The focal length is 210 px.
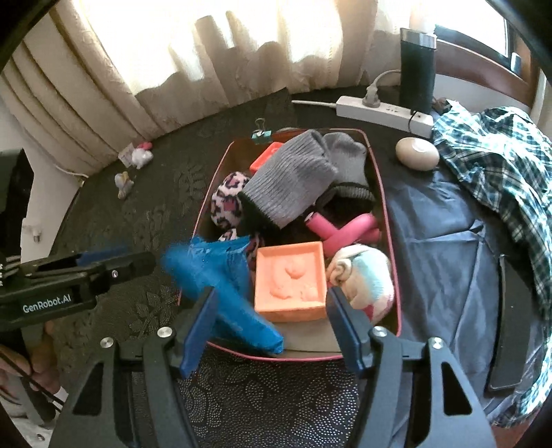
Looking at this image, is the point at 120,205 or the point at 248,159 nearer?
the point at 248,159

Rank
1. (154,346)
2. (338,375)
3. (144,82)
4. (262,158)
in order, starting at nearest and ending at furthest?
(154,346) → (338,375) → (262,158) → (144,82)

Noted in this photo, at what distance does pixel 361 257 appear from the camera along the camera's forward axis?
143 mm

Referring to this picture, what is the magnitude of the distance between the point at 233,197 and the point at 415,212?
0.685 feet

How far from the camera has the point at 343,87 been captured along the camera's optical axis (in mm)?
403

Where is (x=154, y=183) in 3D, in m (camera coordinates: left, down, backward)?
(0.239, -0.106, -0.374)

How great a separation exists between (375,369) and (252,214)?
5.56 inches

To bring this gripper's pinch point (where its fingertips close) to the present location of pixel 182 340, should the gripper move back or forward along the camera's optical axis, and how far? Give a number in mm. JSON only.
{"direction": "back", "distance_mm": 60}

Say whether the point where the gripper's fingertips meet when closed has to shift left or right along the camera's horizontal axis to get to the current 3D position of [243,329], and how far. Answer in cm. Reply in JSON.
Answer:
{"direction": "left", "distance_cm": 2.0}

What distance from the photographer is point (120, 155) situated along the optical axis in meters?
0.44

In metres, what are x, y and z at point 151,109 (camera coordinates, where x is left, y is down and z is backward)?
(0.317, -0.333, -0.420)

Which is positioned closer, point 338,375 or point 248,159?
point 338,375

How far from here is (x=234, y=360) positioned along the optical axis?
0.588 feet

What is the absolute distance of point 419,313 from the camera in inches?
6.19

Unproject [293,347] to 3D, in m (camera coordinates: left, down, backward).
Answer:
(-0.020, 0.103, -0.173)

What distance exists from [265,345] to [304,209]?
0.11 m

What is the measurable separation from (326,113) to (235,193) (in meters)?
0.29

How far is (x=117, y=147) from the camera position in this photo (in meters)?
0.49

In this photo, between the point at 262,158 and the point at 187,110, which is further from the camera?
the point at 187,110

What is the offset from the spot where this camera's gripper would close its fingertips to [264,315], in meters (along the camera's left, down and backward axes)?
(0.007, 0.024, -0.023)

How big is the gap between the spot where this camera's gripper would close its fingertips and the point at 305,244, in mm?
52

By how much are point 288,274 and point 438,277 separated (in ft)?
0.53

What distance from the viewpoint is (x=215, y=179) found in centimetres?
22.9

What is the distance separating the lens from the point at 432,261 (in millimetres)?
178

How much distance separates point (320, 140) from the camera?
0.561ft

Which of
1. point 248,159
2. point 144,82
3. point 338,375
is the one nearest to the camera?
point 338,375

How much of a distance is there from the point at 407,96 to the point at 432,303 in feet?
1.16
